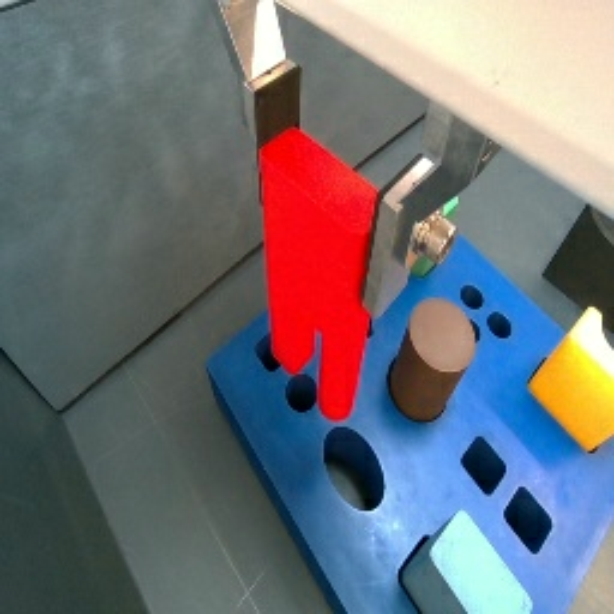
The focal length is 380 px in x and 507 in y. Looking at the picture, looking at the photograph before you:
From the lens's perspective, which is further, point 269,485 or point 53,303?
point 53,303

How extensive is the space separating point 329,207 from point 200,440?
8.63 inches

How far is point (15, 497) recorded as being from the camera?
0.653 ft

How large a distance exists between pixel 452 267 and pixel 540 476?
0.135 meters

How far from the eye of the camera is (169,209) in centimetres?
33.3

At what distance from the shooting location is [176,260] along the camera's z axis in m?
0.339

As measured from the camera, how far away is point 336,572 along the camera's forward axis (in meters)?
0.213

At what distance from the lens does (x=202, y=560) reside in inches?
10.18

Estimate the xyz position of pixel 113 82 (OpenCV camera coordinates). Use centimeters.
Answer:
(-15.2, -13.9, 30.4)

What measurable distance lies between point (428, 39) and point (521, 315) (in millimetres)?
283

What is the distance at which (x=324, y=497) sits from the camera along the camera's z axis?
0.757 feet

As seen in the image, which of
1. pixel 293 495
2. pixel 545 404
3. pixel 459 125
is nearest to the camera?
pixel 459 125

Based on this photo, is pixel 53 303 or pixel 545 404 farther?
pixel 53 303

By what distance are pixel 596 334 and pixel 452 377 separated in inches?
3.74

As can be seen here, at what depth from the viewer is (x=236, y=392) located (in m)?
0.262

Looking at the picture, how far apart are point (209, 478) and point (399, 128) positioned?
0.379 meters

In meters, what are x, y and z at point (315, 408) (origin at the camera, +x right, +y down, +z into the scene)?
(0.011, 0.051, 0.256)

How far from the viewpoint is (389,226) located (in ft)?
0.346

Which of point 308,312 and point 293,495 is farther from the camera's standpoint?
point 293,495

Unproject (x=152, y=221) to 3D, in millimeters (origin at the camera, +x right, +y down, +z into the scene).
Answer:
(-129, -57, 326)

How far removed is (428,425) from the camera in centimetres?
25.3

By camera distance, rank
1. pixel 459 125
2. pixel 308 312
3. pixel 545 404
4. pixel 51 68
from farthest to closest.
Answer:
pixel 51 68 → pixel 545 404 → pixel 308 312 → pixel 459 125

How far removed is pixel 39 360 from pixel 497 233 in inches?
17.47
